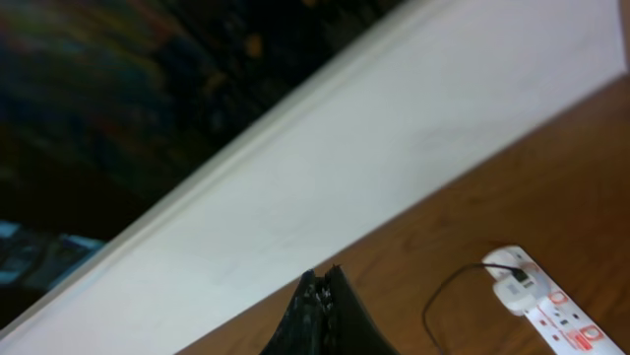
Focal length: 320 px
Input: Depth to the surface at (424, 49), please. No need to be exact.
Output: 21 inches
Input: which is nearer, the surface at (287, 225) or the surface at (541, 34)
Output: the surface at (541, 34)
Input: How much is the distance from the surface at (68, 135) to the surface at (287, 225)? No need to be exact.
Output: 26 inches
